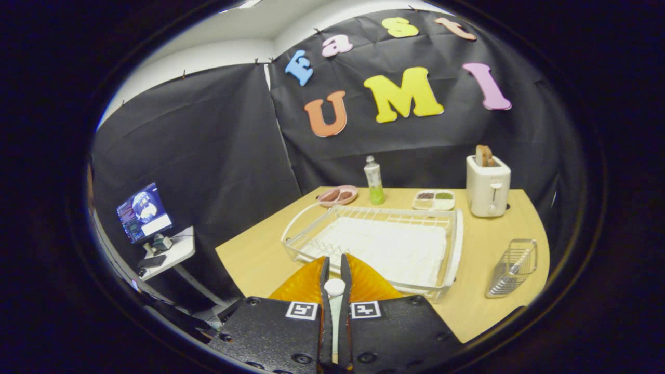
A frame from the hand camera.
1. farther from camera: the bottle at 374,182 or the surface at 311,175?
the surface at 311,175
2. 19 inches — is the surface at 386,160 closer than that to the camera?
no
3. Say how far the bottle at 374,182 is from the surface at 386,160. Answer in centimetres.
around 27.7 centimetres
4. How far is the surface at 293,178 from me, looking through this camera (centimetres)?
around 119.0 centimetres
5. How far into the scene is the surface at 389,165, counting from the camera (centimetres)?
around 85.3 centimetres
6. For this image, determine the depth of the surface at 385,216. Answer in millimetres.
around 573 millimetres
